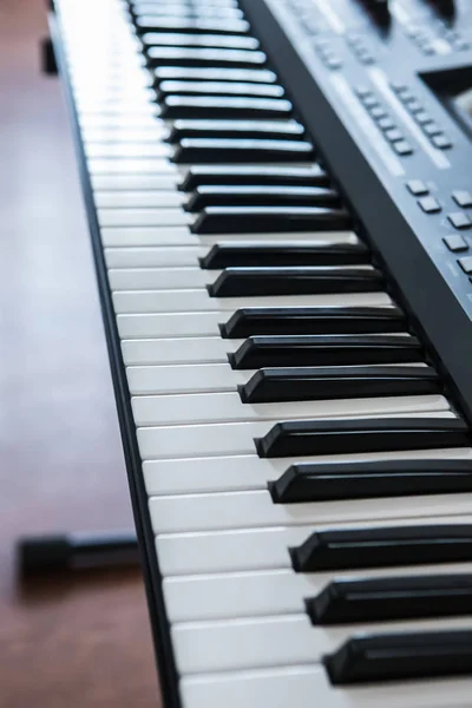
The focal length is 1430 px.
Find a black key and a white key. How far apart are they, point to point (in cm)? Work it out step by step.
Black key: pixel (361, 437), depth ≈ 59.9 cm
White key: pixel (268, 412), depth ≈ 61.8 cm
Difference in the image plane ≈ 4.0 cm
Depth difference = 61.8 - 59.9 = 1.9 cm
Straight-line distance = sqrt(difference in the image plane^2 + depth difference^2) = sqrt(4.0^2 + 1.9^2) = 4.4 cm
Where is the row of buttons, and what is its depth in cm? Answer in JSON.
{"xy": [384, 122], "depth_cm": 73.7}
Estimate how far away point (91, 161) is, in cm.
77.0
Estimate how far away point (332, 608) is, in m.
0.532
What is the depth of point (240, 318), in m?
0.656
